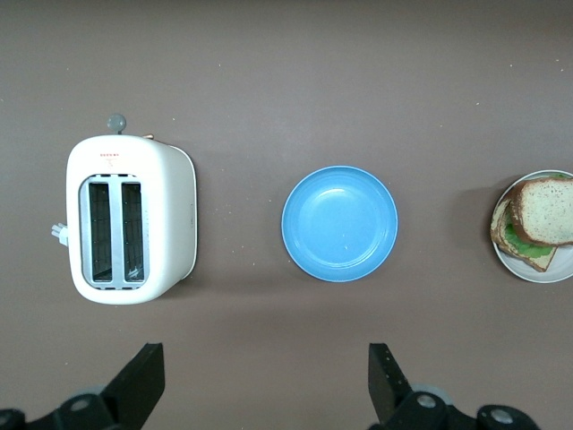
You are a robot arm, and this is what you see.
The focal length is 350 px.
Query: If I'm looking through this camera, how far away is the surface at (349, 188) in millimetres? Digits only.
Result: 602
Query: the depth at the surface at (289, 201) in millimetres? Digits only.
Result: 590
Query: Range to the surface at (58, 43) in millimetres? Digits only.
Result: 578
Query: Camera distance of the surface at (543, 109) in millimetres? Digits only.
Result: 608
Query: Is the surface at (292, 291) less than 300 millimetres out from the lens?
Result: No
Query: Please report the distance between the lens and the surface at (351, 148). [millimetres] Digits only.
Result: 605
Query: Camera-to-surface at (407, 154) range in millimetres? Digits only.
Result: 609
